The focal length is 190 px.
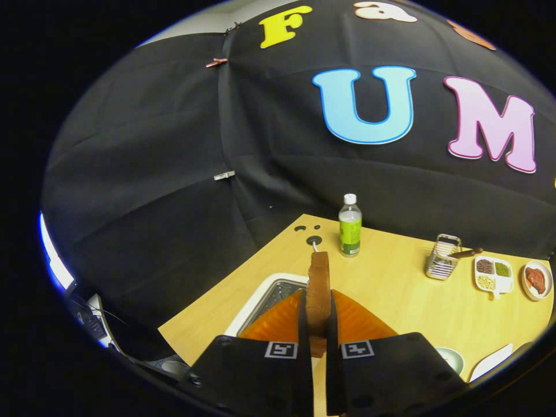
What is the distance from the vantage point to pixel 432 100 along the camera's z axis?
1.027 feet

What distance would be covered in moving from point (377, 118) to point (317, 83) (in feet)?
0.83

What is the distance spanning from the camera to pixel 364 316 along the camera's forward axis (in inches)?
3.49

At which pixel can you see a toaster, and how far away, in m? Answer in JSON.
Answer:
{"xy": [269, 296], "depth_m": 0.273}

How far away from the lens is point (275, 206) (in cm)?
91.3

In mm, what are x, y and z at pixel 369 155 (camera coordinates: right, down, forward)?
(284, -202, 539)

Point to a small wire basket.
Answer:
[442, 257]

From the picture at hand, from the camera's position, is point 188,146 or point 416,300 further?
point 188,146

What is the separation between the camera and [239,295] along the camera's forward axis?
0.47 metres

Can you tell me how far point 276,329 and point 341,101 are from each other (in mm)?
657

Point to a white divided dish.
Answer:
(493, 274)

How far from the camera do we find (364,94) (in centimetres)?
43.9

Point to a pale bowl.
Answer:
[453, 358]

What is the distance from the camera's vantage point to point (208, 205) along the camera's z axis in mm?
794

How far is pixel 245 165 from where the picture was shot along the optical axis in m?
0.84

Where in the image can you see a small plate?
[537,281]

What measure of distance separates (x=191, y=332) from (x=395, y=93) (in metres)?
0.95

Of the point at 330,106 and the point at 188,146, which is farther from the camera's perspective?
the point at 188,146

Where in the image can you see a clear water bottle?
(350, 225)

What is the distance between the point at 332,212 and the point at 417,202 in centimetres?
34.4

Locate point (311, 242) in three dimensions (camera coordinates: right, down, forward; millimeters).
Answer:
(110, 134, 627)

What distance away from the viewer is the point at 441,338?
189 mm
